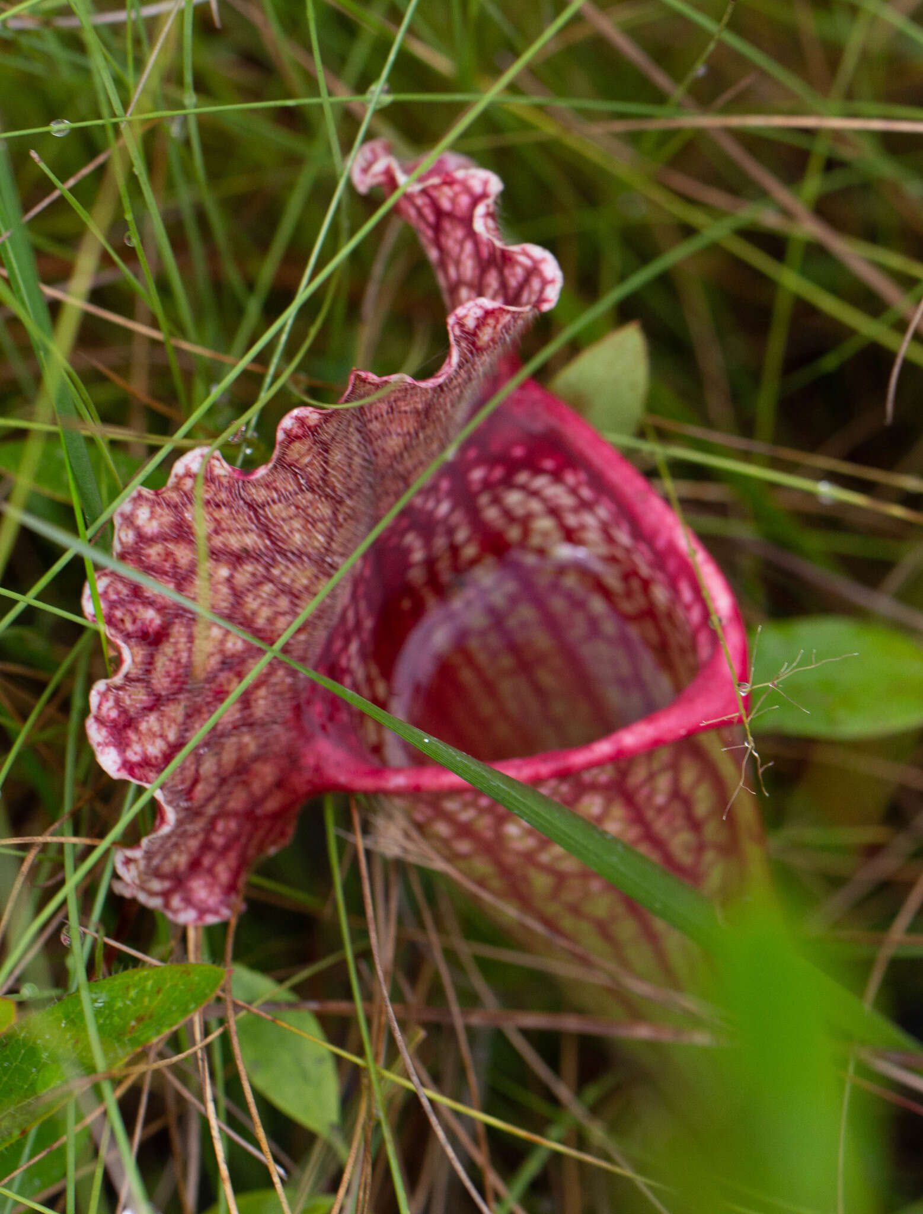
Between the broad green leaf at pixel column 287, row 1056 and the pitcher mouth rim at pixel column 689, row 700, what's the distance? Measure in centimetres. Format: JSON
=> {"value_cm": 6.5}
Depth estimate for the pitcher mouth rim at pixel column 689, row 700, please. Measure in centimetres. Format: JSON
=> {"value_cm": 16.9}
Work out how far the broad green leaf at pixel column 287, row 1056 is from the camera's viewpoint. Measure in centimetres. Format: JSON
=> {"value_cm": 18.4}
